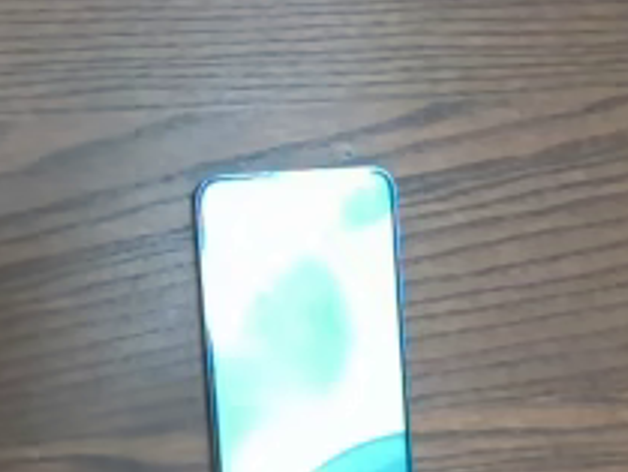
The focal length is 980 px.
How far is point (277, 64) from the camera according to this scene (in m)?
0.381

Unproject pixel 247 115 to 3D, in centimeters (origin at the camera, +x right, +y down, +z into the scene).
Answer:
(-2.6, -4.4, 37.7)

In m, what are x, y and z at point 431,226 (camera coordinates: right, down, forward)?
(0.045, -0.002, 0.390)

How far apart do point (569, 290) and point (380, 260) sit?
8.3cm

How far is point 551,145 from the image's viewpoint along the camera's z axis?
40.3 cm

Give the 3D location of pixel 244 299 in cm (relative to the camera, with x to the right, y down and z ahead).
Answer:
(-2.6, 2.4, 36.3)

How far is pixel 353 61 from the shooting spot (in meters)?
0.387

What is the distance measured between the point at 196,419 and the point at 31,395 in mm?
62

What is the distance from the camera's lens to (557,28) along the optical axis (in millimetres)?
407

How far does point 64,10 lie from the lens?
36.4 centimetres

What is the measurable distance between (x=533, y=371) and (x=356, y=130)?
0.119 meters

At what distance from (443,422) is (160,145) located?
0.153 meters

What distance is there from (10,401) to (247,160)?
127 mm

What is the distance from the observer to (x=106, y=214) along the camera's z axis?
0.362m

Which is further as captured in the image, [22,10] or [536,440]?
[536,440]

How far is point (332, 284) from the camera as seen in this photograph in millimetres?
370

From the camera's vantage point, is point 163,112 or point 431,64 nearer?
point 163,112

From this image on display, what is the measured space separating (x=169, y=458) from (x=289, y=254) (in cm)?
8.9

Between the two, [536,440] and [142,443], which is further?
[536,440]

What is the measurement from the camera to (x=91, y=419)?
35.6cm

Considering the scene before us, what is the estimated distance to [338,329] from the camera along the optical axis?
0.370 m
